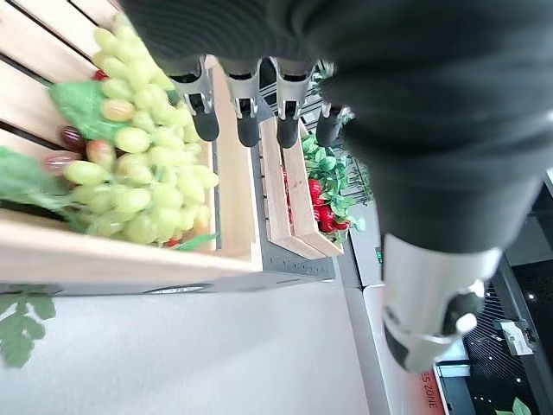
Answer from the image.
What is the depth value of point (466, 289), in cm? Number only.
6.2
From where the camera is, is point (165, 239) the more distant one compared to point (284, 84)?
yep
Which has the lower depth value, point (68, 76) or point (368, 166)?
point (368, 166)
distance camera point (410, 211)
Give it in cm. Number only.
5.8
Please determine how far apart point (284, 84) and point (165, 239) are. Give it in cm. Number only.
15.1
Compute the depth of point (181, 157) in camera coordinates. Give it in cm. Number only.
23.0
